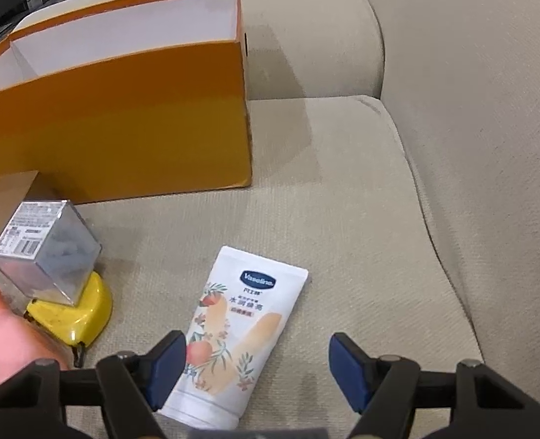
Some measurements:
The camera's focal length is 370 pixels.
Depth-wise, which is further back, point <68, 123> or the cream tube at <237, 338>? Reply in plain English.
Farther: point <68, 123>
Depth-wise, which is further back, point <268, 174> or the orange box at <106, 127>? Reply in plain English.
Farther: point <268, 174>
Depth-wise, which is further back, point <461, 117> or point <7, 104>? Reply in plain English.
Farther: point <461, 117>
